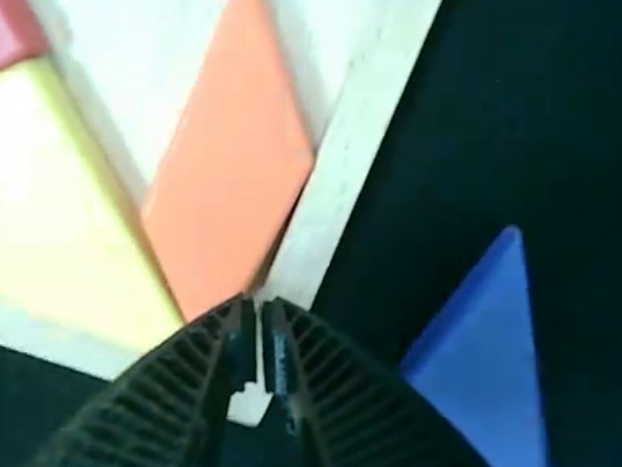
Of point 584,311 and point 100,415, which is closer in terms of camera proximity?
point 100,415

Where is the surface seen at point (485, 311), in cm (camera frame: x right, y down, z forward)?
(3.6, 1.6, 12.9)

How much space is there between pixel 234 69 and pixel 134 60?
21 millimetres

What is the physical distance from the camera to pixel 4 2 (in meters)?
0.11

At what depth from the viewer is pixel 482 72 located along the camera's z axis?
11.8 centimetres

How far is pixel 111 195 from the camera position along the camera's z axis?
0.405ft

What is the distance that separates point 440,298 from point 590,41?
0.194 ft

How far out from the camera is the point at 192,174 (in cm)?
12.2

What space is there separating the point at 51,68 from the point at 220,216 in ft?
0.14

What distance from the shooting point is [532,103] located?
121mm

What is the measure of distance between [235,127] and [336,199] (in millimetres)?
25

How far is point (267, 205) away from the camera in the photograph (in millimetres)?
123

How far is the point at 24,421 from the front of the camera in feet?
0.49

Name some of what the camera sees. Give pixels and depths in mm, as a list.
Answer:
- orange parallelogram (231, 196): 123 mm

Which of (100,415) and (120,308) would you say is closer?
(100,415)

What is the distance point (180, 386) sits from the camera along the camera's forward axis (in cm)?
10.0

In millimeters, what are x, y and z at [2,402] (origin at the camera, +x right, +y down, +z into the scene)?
(-75, 41, 148)

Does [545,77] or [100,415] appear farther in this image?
[545,77]
